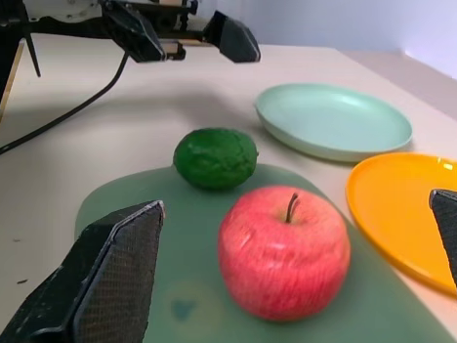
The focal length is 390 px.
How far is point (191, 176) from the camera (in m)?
0.310
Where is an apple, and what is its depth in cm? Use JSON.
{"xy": [285, 248], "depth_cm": 19.6}
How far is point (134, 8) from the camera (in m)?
0.275
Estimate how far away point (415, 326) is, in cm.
24.1
